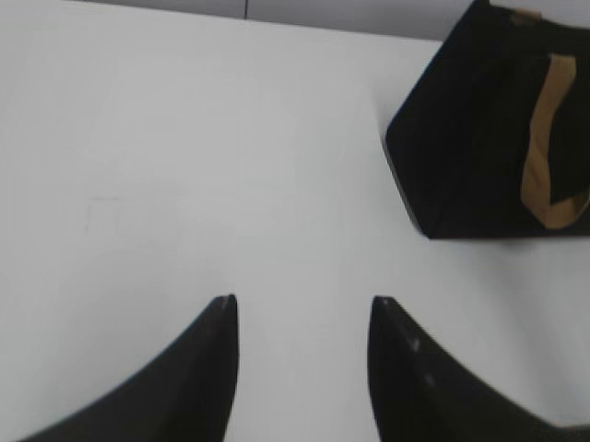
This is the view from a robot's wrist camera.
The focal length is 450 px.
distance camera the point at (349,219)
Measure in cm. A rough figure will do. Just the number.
42
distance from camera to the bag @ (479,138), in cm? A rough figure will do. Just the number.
34
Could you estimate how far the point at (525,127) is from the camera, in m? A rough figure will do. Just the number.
0.33
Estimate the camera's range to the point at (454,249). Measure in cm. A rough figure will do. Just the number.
41
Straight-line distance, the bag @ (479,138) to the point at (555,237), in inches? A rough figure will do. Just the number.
7
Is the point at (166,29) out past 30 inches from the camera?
nope
